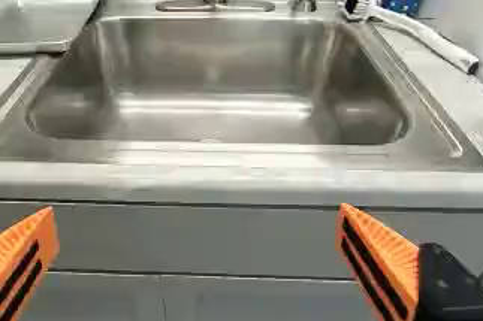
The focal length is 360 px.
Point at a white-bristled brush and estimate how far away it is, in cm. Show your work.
Location: (361, 8)
Opposite edges: (347, 0), (476, 57)
Span in the image = sqrt((476 - 347)**2 + (57 - 0)**2) = 141 px
Real span ~ 24.9 cm
Depth = focal length * real span / span in the image = 360 * 24.9 / 141 = 63.6 cm
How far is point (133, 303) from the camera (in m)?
0.596
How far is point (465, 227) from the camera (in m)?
0.425
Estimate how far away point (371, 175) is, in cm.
39.9
